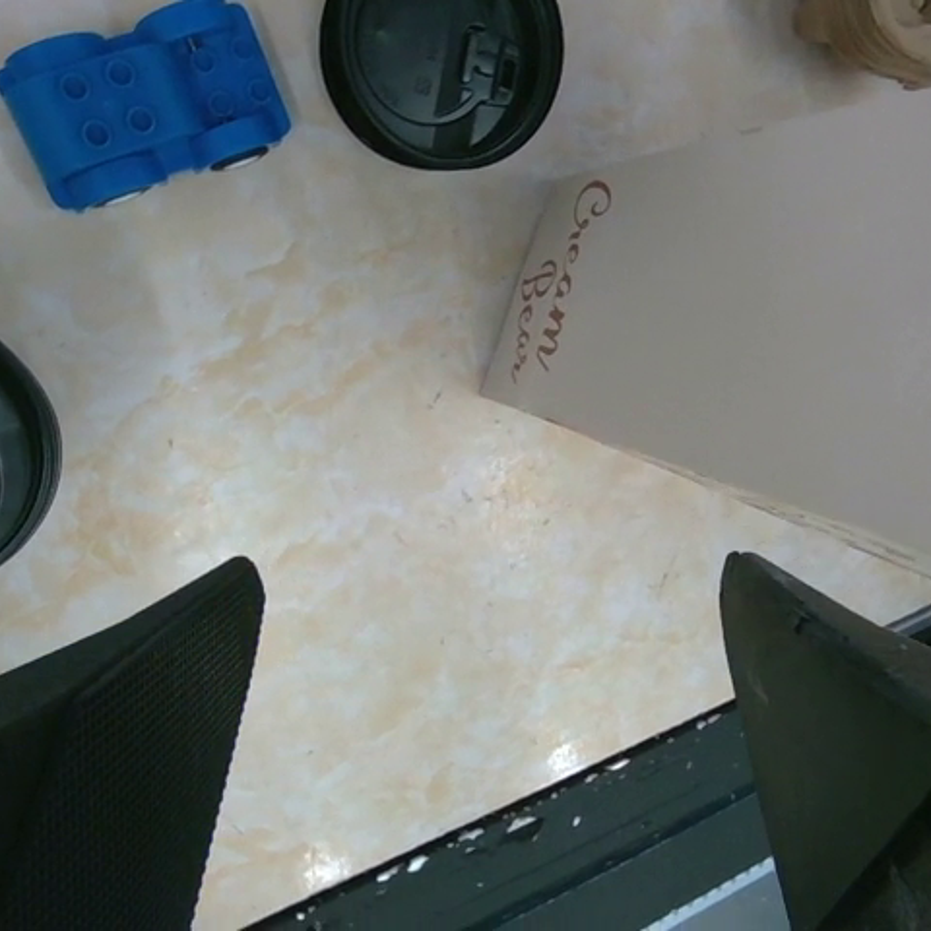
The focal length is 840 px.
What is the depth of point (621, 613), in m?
0.467
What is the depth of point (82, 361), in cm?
34.0
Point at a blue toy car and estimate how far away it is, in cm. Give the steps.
Location: (142, 105)
Opposite edges: (24, 137), (268, 65)
Apparent size = √((268 - 24)² + (137 - 65)²) = 254 px
Actual size ≈ 9.4 cm
Depth = focal length · actual size / apparent size = 840 · 9.4 / 254 = 31.1 cm
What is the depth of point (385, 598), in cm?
41.0
